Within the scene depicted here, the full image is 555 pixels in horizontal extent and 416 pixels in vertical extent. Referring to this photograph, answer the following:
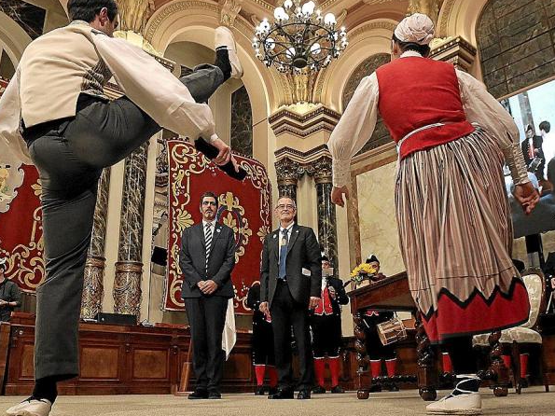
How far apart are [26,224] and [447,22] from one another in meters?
6.52

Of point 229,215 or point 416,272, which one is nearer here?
point 416,272

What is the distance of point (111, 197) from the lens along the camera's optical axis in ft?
23.9

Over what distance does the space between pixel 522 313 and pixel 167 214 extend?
6922 mm

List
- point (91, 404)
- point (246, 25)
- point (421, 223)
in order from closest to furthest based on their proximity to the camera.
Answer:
point (421, 223) → point (91, 404) → point (246, 25)

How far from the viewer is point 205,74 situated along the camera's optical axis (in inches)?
73.0

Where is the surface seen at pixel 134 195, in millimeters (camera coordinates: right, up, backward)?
(-1958, 173, -7301)

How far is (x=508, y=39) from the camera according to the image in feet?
25.4

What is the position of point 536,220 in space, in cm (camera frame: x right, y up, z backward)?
(321, -16, -667)

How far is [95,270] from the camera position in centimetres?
659

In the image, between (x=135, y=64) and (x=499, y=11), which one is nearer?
(x=135, y=64)

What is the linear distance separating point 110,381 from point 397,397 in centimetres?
341

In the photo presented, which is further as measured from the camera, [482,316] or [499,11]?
[499,11]

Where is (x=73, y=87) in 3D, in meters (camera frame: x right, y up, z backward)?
(-0.64, 0.38, -1.66)

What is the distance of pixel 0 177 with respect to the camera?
6.36 m

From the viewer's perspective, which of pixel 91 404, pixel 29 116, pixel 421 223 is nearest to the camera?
pixel 29 116

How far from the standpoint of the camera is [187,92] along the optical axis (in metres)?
1.64

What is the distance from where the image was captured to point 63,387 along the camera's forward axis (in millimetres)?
5310

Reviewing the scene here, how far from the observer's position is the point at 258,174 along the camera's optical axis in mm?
8981

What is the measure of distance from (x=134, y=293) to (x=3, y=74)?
405cm

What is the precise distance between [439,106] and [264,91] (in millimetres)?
7808

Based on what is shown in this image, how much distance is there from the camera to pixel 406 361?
664cm

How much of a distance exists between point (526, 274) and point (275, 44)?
450cm
